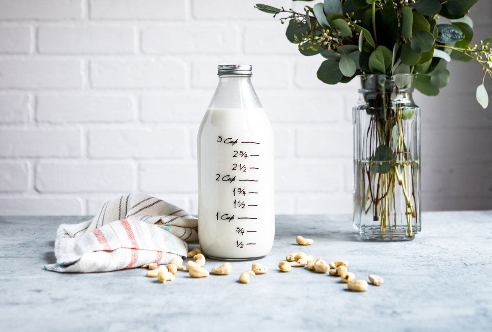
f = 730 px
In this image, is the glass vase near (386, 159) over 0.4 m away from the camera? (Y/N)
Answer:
Y
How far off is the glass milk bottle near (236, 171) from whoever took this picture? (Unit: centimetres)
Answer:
about 89.9 cm
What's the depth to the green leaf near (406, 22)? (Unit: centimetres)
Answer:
about 94.0 cm
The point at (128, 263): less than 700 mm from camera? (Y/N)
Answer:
N
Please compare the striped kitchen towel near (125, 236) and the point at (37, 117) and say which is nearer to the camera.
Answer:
the striped kitchen towel near (125, 236)
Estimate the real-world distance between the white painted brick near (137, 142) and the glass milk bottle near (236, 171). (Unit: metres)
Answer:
about 0.714 m
